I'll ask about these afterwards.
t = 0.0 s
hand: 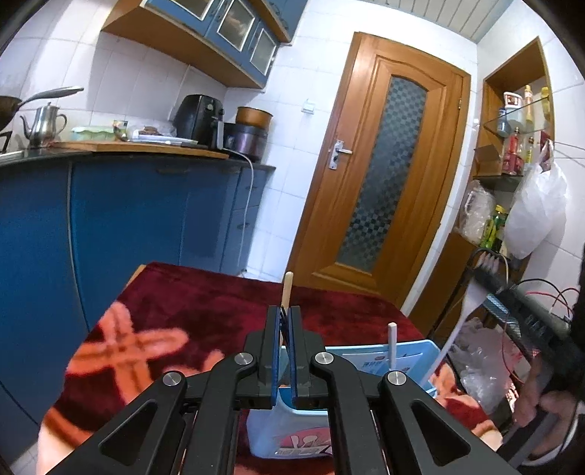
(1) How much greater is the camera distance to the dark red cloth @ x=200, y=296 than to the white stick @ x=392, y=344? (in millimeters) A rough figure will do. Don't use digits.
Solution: One hundred fifty-six millimetres.
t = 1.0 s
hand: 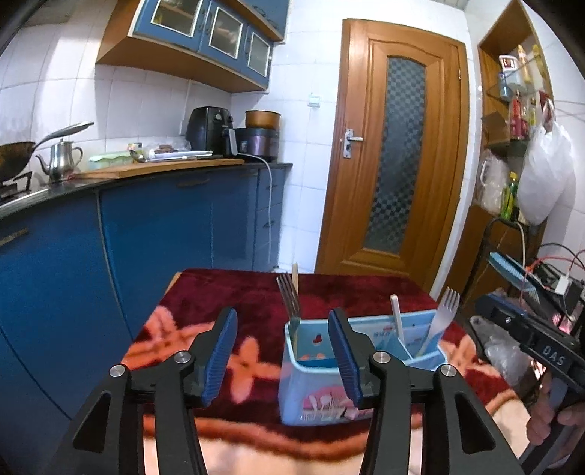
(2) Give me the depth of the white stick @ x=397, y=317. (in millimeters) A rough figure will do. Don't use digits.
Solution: Two hundred seventeen millimetres.
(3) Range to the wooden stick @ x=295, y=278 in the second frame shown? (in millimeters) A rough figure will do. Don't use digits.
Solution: One hundred ninety-six millimetres.
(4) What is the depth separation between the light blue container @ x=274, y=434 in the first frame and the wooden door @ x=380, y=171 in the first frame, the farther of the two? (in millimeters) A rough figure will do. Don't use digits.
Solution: One thousand one hundred forty-eight millimetres.
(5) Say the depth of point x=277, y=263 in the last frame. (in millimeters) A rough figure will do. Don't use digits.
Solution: One thousand seven hundred sixty millimetres.
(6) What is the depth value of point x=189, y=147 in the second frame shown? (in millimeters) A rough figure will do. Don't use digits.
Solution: One thousand ten millimetres.
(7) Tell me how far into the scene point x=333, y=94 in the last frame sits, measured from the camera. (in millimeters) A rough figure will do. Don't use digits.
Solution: One thousand two hundred sixty-six millimetres.
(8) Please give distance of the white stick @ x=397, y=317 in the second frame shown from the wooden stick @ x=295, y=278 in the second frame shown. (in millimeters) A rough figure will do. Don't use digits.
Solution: One hundred twenty-three millimetres.
